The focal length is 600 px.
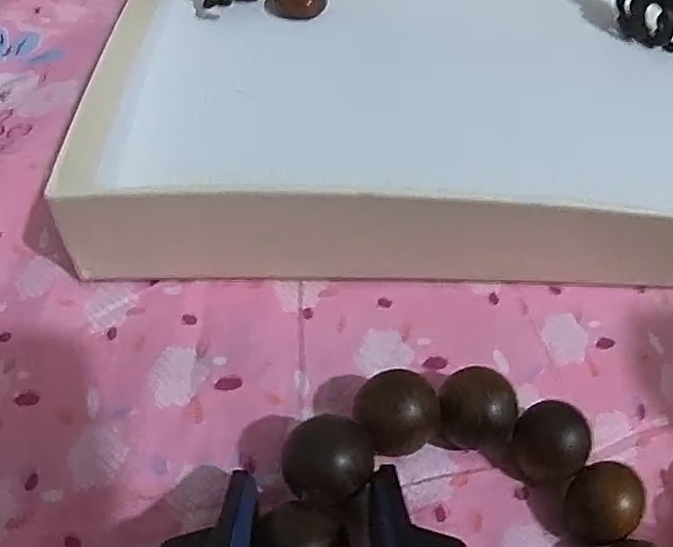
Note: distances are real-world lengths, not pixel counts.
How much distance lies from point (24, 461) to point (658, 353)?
17.6 cm

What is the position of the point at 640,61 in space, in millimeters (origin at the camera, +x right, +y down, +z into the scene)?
(161, -116, 280)

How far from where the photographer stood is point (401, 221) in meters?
0.151

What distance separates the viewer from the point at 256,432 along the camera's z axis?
13.8cm

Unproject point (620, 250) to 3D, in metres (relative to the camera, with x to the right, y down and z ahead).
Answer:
(0.082, -0.008, 0.161)

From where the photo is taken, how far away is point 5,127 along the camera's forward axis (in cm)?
20.4

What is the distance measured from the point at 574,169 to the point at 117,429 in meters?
0.178

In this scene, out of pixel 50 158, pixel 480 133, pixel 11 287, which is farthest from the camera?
pixel 480 133

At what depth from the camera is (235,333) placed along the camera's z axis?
15.6cm

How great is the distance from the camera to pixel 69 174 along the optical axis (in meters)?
0.150

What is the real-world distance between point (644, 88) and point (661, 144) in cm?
4.7

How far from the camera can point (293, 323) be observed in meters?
0.159

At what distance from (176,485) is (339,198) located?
0.077 metres

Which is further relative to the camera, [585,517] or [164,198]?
[164,198]

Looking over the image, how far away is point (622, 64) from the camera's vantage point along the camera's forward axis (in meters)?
0.273

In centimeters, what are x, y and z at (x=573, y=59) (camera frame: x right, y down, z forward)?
(11.6, -10.7, 26.8)

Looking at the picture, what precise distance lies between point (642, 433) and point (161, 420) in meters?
0.125

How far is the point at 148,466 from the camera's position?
130 millimetres

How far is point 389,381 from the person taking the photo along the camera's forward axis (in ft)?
0.435

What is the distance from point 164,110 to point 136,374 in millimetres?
113

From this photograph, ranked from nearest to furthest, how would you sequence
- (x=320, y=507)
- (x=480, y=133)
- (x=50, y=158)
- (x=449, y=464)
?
(x=320, y=507) → (x=449, y=464) → (x=50, y=158) → (x=480, y=133)

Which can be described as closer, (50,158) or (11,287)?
(11,287)
